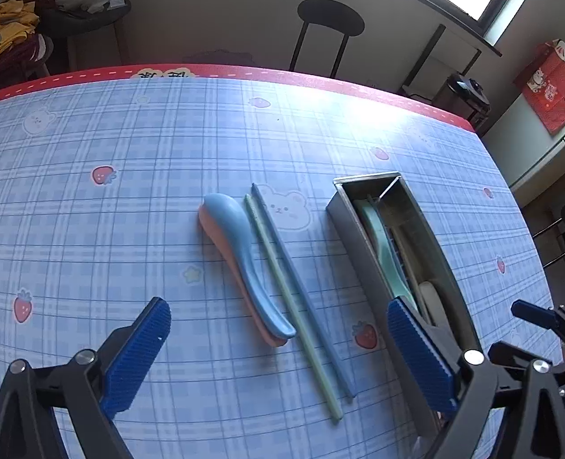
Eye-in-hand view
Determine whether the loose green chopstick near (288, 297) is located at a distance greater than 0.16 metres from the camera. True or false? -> true
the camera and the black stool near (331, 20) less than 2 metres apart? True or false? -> true
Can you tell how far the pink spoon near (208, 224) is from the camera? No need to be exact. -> about 0.24 metres
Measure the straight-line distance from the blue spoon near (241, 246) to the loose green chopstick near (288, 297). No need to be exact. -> about 0.06 metres
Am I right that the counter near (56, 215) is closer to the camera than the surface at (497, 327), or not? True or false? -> true
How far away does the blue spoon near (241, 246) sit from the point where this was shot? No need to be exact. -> about 0.23 metres
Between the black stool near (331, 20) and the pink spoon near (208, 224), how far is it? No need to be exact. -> about 0.94 metres
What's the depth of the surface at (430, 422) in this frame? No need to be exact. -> about 0.18 metres
